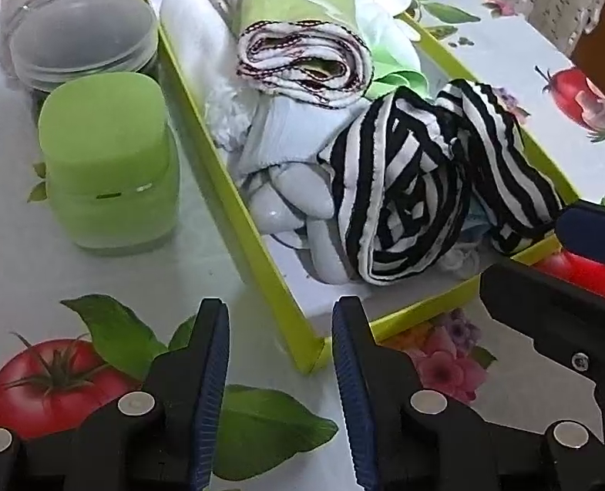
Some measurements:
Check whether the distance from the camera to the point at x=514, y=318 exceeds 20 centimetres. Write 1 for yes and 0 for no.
0
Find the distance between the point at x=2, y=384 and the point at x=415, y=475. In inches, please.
6 inches.
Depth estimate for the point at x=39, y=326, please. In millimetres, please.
167 millimetres.
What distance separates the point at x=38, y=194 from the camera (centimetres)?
20 centimetres.
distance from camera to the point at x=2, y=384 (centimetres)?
15 centimetres.
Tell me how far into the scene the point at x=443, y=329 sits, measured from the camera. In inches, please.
8 inches.
